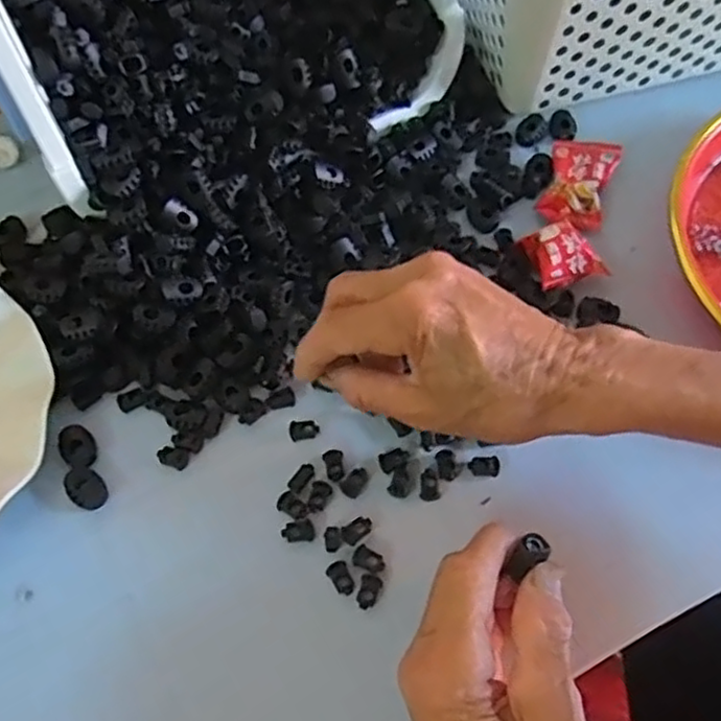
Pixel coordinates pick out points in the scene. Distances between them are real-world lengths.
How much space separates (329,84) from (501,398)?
23.0 cm

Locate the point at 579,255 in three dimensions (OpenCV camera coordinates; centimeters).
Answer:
(12.2, -5.9, 40.1)

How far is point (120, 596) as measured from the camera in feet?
1.097

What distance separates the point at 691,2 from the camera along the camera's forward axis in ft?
1.323

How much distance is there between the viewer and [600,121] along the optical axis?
47.8cm

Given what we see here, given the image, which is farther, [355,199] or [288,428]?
[355,199]

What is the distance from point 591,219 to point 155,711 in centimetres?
34.6

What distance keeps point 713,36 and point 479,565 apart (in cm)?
36.2

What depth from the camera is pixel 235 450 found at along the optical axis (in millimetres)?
363

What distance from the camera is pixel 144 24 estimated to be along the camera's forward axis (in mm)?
391

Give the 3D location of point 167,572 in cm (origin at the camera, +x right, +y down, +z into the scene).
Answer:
(-9.2, 10.1, 34.0)

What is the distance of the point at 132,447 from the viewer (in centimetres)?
36.1

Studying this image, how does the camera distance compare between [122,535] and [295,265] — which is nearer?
[122,535]

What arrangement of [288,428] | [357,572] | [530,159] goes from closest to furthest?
[357,572] → [288,428] → [530,159]

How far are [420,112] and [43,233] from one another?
0.242m

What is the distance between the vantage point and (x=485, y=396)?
0.288 metres

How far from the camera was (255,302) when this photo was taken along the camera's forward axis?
1.264 ft

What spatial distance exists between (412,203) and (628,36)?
15.6cm

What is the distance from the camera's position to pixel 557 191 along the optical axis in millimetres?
428

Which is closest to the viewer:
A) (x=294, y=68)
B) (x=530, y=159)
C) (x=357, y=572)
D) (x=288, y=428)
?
(x=357, y=572)

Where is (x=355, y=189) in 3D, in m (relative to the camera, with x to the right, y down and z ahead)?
(-0.003, -0.102, 0.427)

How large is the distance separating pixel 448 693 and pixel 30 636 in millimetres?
191

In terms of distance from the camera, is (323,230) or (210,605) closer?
(210,605)
